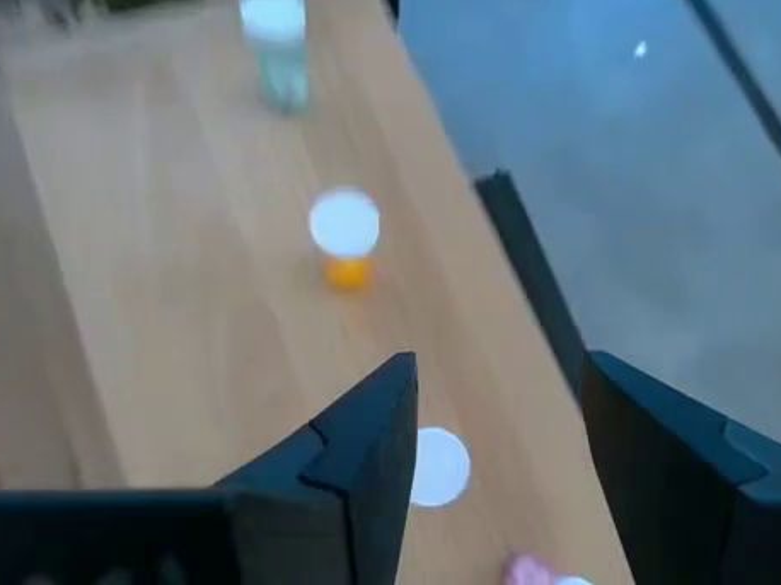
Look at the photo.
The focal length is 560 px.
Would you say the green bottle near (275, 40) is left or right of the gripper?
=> left
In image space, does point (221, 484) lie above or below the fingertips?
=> below
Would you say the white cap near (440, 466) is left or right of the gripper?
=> left
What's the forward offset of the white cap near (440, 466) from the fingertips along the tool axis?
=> 0.062 meters
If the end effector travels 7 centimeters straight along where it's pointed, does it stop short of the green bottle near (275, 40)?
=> yes
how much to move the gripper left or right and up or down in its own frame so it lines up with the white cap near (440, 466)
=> 0.016 meters to the left; 0.073 meters down
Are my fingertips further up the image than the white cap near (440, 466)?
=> yes
